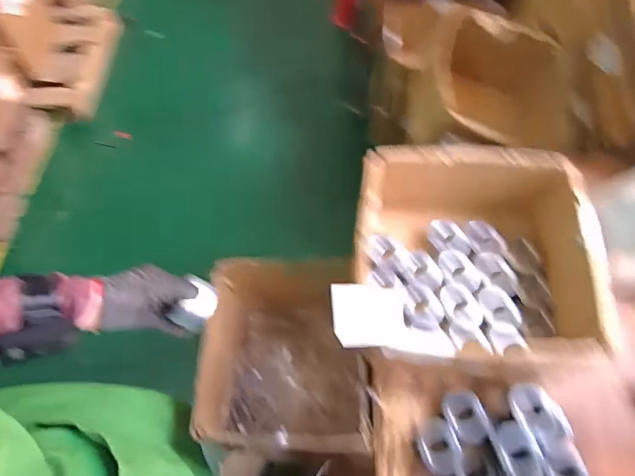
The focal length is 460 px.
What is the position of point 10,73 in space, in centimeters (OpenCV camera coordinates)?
(-111.8, -60.1, 166.9)

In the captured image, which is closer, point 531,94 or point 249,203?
point 531,94

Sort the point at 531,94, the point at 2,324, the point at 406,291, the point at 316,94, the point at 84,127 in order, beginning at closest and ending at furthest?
the point at 2,324, the point at 406,291, the point at 531,94, the point at 84,127, the point at 316,94

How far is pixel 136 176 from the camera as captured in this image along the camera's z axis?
1960mm

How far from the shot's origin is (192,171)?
2074 mm

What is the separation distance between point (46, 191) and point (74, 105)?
0.371m

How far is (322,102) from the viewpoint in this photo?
2214mm

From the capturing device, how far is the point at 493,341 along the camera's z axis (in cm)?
73.7

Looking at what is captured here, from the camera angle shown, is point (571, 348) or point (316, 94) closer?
point (571, 348)

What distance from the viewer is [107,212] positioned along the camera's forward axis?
6.291 ft

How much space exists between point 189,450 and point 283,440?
7.38 inches

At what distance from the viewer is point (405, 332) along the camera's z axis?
613mm

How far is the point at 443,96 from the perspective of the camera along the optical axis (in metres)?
1.157

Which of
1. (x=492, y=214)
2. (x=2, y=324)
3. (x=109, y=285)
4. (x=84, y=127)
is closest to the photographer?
(x=2, y=324)

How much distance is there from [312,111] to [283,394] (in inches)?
62.26

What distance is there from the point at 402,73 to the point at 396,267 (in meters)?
0.729

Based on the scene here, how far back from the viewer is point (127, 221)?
76.58 inches

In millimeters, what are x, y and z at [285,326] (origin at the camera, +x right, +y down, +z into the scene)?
(-76, 213, 1105)

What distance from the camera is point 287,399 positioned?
3.192 feet

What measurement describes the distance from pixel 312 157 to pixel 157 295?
64.16 inches

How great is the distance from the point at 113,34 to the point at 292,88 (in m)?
0.839

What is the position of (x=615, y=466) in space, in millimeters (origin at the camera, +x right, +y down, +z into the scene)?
(451, 346, 692)

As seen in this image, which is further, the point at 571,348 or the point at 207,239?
the point at 207,239
